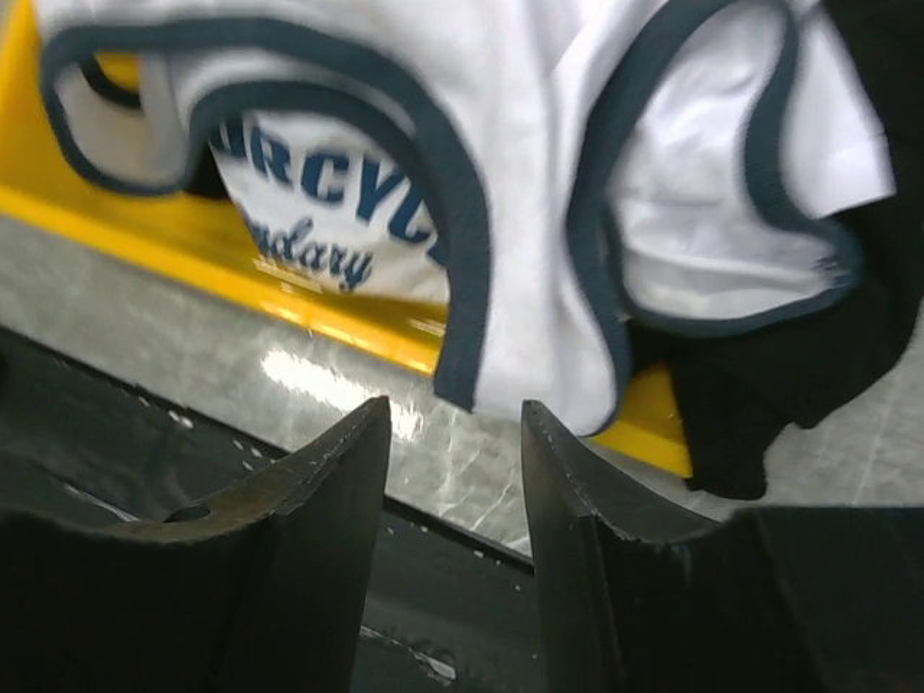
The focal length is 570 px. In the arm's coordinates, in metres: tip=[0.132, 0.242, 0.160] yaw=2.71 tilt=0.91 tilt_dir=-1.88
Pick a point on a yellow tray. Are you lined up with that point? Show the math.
Yellow tray: at (46, 195)
Spot straight below the gripper: (475, 402)
Offset right in the picture ≈ -0.219 m
Offset up in the picture ≈ 0.092 m
Picture right, in the arm's axes = (cos(yaw), sin(yaw)) = (cos(2.71), sin(2.71)) = (-0.908, 0.418)
Picture up, in the arm's axes = (-sin(yaw), cos(yaw)) = (-0.418, -0.908)
Move = offset right × picture right + offset up × picture up = -0.219 × (-0.908, 0.418) + 0.092 × (-0.418, -0.908) = (0.160, -0.175) m
Goal = tip + move = (0.132, 0.242) + (0.160, -0.175) = (0.292, 0.067) m
Distance to move = √(0.160² + (-0.175)²) = 0.237 m
Lined up (within 0.02 m)? 0.237 ≥ 0.02, so no
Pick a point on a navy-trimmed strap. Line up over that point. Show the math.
Navy-trimmed strap: at (459, 201)
Spot straight below the gripper: (475, 402)
Offset right in the picture ≈ -0.007 m
Offset up in the picture ≈ 0.068 m
Picture right, in the arm's axes = (cos(yaw), sin(yaw)) = (cos(2.71), sin(2.71)) = (-0.908, 0.418)
Picture up, in the arm's axes = (-sin(yaw), cos(yaw)) = (-0.418, -0.908)
Move = offset right × picture right + offset up × picture up = -0.007 × (-0.908, 0.418) + 0.068 × (-0.418, -0.908) = (-0.022, -0.065) m
Goal = tip + move = (0.132, 0.242) + (-0.022, -0.065) = (0.110, 0.177) m
Distance to move = √((-0.022)² + (-0.065)²) = 0.069 m
Lined up before the move (within 0.02 m)? 0.069 ≥ 0.02, so no
